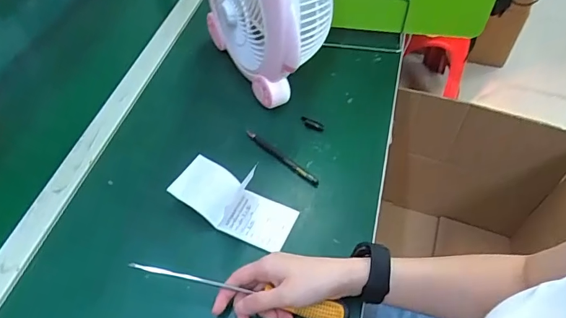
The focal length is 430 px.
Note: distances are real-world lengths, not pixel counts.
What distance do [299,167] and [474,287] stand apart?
0.853 ft

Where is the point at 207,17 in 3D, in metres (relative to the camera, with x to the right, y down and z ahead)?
(-0.128, -0.242, 0.726)

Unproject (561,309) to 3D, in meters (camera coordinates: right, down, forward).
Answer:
(0.180, 0.097, 0.276)

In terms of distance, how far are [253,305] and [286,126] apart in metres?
0.28

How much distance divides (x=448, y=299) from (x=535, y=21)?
5.591 ft

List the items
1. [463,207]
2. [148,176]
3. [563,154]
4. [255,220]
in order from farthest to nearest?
[463,207]
[563,154]
[148,176]
[255,220]

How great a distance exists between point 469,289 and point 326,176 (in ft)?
0.74

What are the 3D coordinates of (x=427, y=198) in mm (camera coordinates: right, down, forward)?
(411, 113, 1212)

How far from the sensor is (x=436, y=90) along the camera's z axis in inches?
62.83

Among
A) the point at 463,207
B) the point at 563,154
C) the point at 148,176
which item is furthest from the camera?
the point at 463,207

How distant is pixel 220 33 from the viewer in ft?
2.23

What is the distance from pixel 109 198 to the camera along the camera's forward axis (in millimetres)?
571

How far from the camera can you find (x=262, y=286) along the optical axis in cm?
47.2

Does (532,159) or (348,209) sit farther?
(532,159)

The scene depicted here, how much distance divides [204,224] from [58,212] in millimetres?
201

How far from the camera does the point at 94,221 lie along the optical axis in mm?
550

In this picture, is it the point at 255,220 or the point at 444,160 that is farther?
the point at 444,160

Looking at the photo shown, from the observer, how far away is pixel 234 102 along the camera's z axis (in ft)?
2.21

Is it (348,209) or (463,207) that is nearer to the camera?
(348,209)

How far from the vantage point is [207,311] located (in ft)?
1.62

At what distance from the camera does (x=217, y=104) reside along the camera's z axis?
2.197ft

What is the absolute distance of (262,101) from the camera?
650 millimetres

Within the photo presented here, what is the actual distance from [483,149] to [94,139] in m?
0.90
